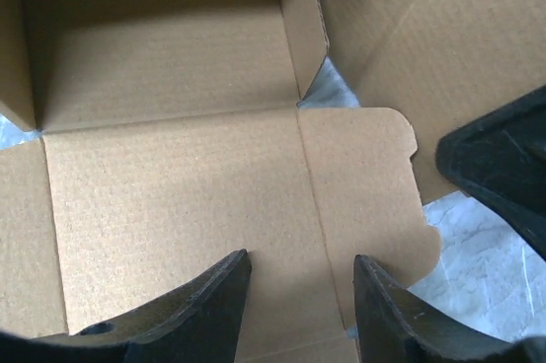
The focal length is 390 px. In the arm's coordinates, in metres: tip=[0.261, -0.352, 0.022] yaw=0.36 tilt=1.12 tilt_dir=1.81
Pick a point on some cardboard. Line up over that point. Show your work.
Cardboard: pixel (441, 50)
Going straight down, the gripper lands at: (295, 264)
Gap right in the picture ≈ 0.035 m
Gap up in the picture ≈ 0.063 m
Picture right, in the arm's axes = (cos(yaw), sin(yaw)) = (cos(0.36), sin(0.36)) = (0.936, 0.352)
Picture up, in the arm's axes = (-sin(yaw), cos(yaw)) = (-0.352, 0.936)
Move = gap right × picture right + gap up × picture up = 0.035 × (0.936, 0.352) + 0.063 × (-0.352, 0.936) = (0.011, 0.071) m
New position = tip + move = (0.261, -0.352) + (0.011, 0.071) = (0.272, -0.281) m
Length of the move = √(0.011² + 0.071²) = 0.072 m
Lined up to begin with (within 0.02 m)? 0.072 ≥ 0.02, so no
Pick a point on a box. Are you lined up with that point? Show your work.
Box: pixel (161, 85)
Going straight down, the gripper lands at: (295, 264)
Gap right in the picture ≈ -0.057 m
Gap up in the picture ≈ 0.072 m
Picture right, in the arm's axes = (cos(yaw), sin(yaw)) = (cos(0.36), sin(0.36)) = (0.936, 0.352)
Picture up, in the arm's axes = (-sin(yaw), cos(yaw)) = (-0.352, 0.936)
Move = gap right × picture right + gap up × picture up = -0.057 × (0.936, 0.352) + 0.072 × (-0.352, 0.936) = (-0.079, 0.047) m
New position = tip + move = (0.261, -0.352) + (-0.079, 0.047) = (0.182, -0.305) m
Length of the move = √((-0.079)² + 0.047²) = 0.092 m
Lined up (within 0.02 m)? 0.092 ≥ 0.02, so no
